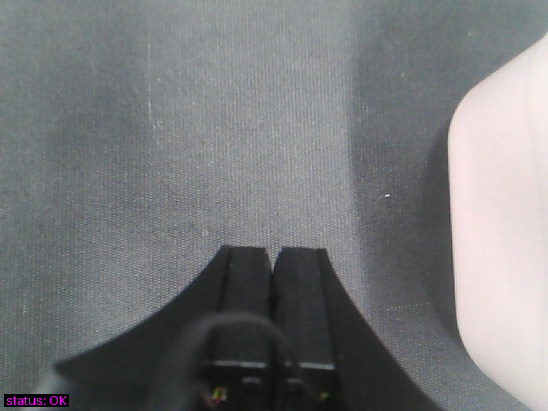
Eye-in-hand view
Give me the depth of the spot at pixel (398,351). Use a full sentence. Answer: Looking through the camera, the spot at pixel (398,351) is about 0.259 m away.
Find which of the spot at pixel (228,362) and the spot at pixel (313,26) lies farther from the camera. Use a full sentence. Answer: Of the spot at pixel (228,362) and the spot at pixel (313,26), the one sitting further away is the spot at pixel (313,26).
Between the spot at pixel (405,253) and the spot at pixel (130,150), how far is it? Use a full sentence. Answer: The straight-line distance between the spot at pixel (130,150) and the spot at pixel (405,253) is 0.184 m.
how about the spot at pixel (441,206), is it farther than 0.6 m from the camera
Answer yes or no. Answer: No
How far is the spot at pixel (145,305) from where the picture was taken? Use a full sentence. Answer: The spot at pixel (145,305) sits 0.246 m from the camera.
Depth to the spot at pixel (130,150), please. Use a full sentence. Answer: The spot at pixel (130,150) has a depth from the camera of 0.259 m.
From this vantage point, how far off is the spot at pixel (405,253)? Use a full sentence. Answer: Looking through the camera, the spot at pixel (405,253) is about 0.269 m away.
